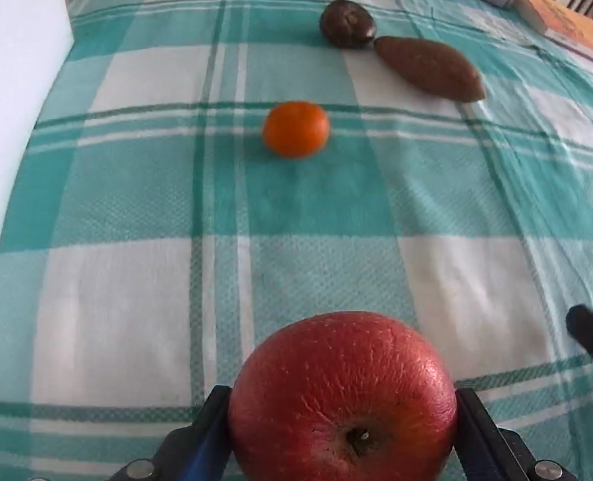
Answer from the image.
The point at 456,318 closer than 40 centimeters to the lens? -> Yes.
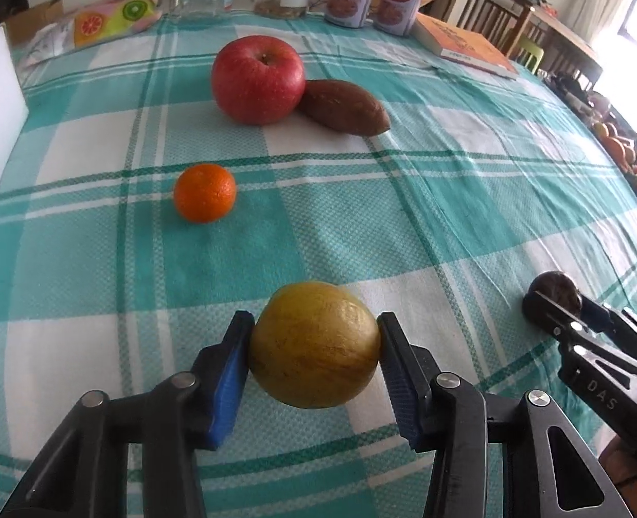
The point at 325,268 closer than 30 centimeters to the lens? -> Yes.
